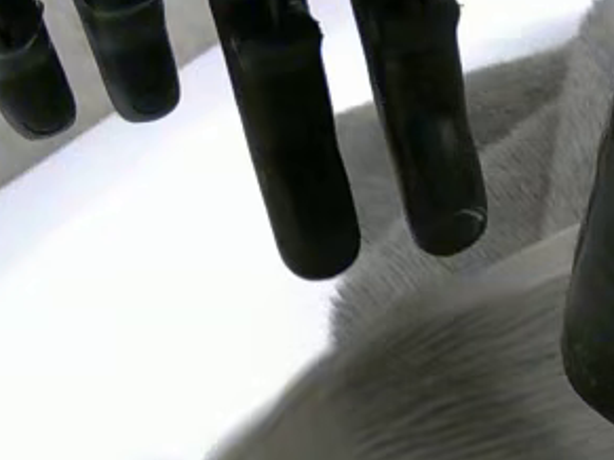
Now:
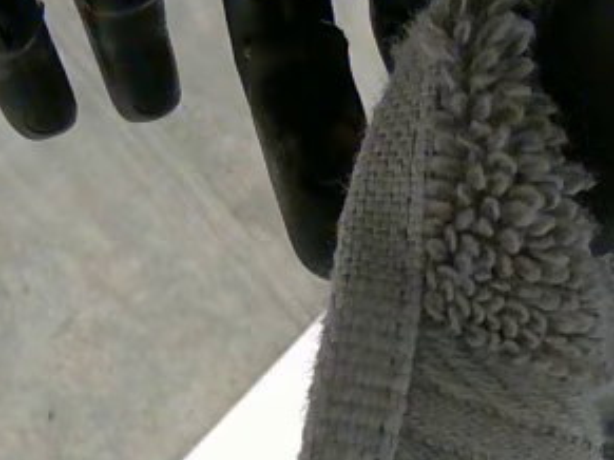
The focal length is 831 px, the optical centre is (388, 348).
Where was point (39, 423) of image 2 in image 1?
out of view
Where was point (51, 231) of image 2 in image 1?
out of view
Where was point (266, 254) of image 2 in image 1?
out of view
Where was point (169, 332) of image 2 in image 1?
out of view
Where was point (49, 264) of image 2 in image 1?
out of view
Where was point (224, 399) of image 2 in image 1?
out of view
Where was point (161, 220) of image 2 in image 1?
out of view
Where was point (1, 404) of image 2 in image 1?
out of view
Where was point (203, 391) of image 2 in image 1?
out of view
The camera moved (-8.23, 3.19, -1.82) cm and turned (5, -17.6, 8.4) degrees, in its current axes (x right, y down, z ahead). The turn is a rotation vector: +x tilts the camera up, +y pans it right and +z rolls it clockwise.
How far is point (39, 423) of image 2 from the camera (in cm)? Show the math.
Same point in image 1: out of view, so can't triangulate
Estimated depth ≈ 63.0 cm
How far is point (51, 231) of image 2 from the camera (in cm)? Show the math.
Same point in image 1: out of view, so can't triangulate
Estimated depth ≈ 63.2 cm
